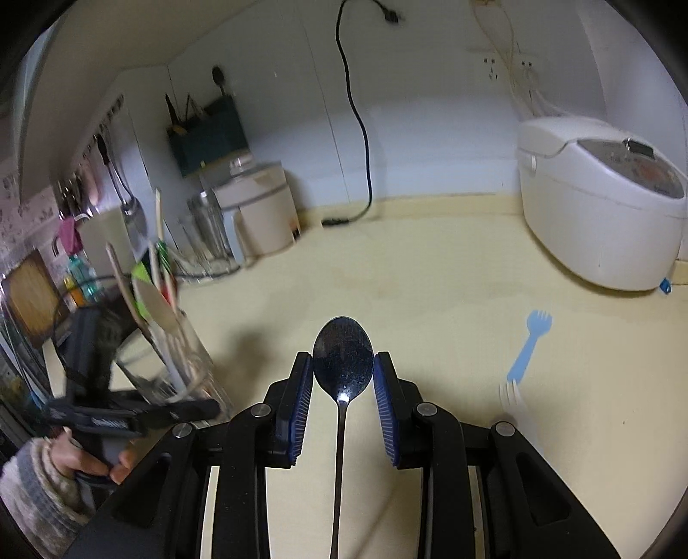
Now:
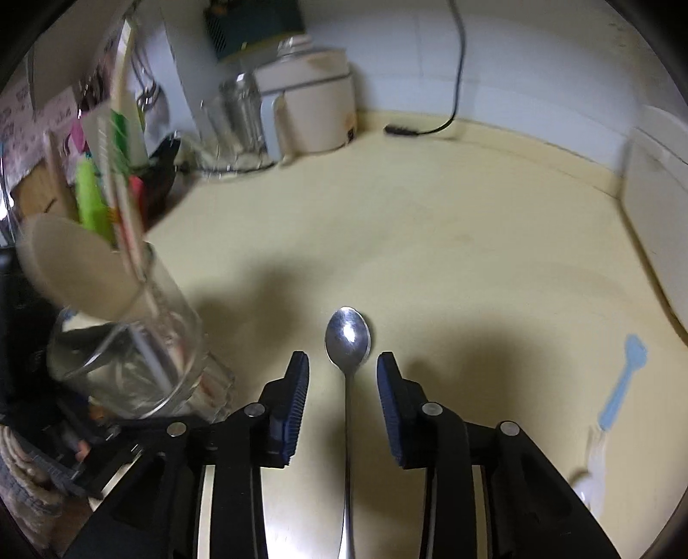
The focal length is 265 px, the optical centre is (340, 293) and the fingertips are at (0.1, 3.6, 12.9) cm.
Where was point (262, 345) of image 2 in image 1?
[247, 382]
